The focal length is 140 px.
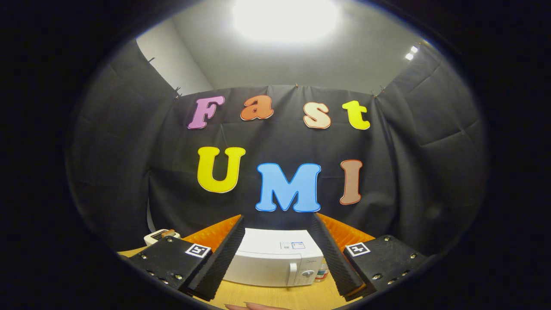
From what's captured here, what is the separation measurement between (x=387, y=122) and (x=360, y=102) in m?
0.277

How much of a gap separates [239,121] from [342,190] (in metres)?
0.781

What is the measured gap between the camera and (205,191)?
722 millimetres

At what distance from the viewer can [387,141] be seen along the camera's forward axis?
0.737 m

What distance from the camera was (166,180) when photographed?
0.714 m

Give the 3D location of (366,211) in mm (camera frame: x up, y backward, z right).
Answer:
(-338, -660, 508)

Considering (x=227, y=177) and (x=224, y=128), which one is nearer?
(x=227, y=177)

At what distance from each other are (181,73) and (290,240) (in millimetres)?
2257

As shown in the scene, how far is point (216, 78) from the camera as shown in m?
1.847

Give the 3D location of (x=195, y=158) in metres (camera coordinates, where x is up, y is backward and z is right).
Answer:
(0.017, -0.771, -0.526)

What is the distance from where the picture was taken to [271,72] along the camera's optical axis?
1771 millimetres

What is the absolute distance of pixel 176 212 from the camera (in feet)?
2.221

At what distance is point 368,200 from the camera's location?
0.673 meters

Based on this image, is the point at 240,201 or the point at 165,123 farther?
the point at 165,123

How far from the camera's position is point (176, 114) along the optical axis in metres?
0.849

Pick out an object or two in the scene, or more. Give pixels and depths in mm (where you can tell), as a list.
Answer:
- small label [294,245]: 435 mm
- white box-shaped microwave oven [275,262]: 327 mm
- small square black-and-white marker [197,250]
- orange-red label [322,272]
- vertical white handle [292,274]
- black cloth wall [129,172]

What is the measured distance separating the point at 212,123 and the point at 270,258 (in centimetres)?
92.1
